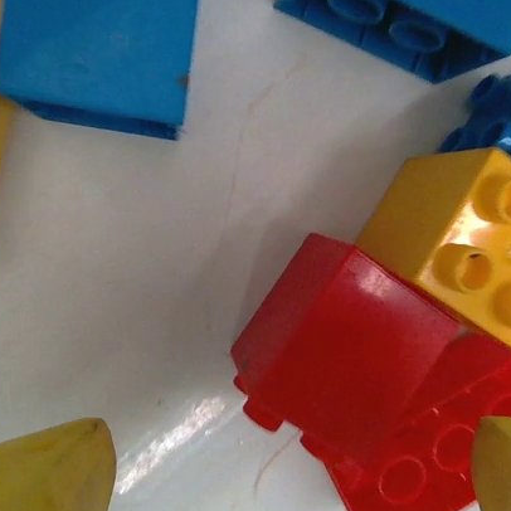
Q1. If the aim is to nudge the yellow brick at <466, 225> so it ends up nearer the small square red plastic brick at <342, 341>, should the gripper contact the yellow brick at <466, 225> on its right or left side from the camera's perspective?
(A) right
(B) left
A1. A

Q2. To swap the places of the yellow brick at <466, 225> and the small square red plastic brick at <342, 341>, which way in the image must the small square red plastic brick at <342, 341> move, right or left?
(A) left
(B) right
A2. B

